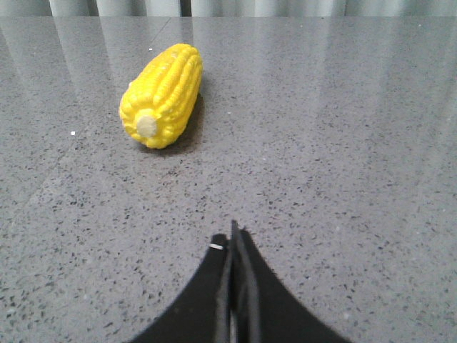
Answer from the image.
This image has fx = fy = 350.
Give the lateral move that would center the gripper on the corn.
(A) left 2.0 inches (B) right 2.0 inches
(A)
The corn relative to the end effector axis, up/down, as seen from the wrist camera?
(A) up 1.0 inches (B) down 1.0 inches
(A)
